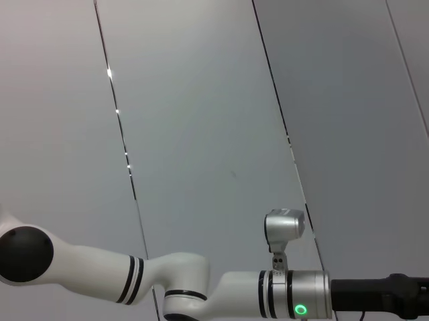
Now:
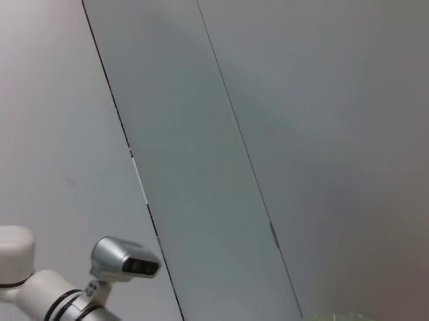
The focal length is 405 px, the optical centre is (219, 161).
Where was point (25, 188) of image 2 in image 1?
[196, 180]
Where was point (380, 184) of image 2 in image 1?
out of view
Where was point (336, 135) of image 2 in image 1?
out of view
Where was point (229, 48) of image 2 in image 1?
[418, 34]
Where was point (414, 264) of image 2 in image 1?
out of view
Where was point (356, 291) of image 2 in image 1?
out of view
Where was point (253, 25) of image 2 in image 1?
out of view
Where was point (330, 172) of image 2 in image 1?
out of view
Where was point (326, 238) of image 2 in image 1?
out of view
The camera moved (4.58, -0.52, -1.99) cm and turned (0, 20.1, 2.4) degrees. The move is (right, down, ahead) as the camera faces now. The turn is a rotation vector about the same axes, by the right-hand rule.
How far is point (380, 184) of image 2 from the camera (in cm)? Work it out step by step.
In image 1: out of view, so can't triangulate
Depth ≈ 56.2 cm
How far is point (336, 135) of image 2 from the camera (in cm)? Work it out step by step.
In image 1: out of view, so can't triangulate
Depth ≈ 60.4 cm
